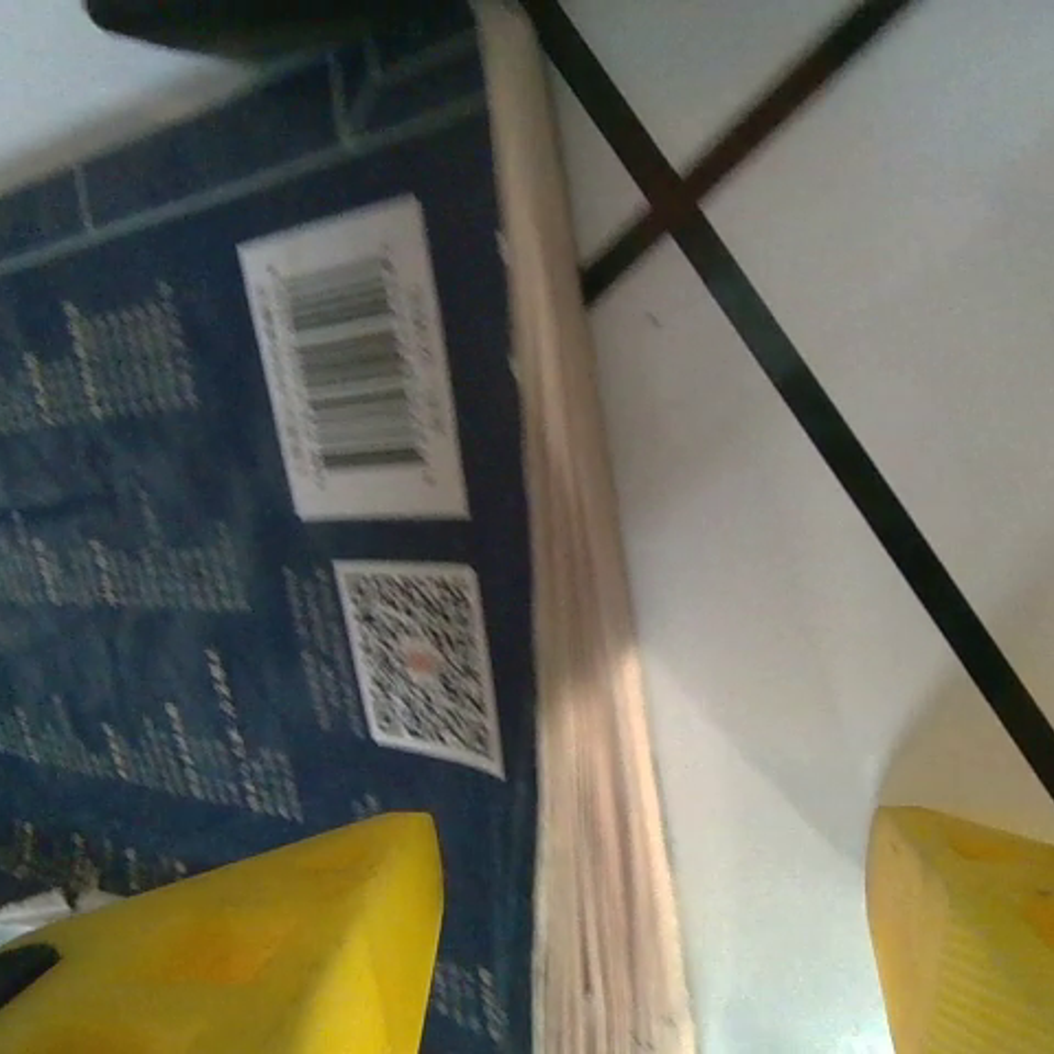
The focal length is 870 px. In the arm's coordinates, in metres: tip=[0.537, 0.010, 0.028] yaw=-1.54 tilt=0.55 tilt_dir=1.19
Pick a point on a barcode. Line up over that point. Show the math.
Barcode: pixel (359, 363)
Where the gripper would land: (703, 797)
Gap right in the picture ≈ -0.041 m
Gap up in the picture ≈ 0.051 m
Picture right, in the arm's axes = (cos(yaw), sin(yaw)) = (cos(-1.54), sin(-1.54)) = (0.031, -1.000)
Picture up, in the arm's axes = (-sin(yaw), cos(yaw)) = (1.000, 0.031)
Move = gap right * picture right + gap up * picture up = -0.041 * (0.031, -1.000) + 0.051 * (1.000, 0.031) = (0.050, 0.043) m
New position = tip + move = (0.537, 0.010) + (0.050, 0.043) = (0.587, 0.053) m
Distance to move = sqrt(0.050^2 + 0.043^2) = 0.066 m
Lined up before the move (within 0.02 m)? 0.066 >= 0.02, so no
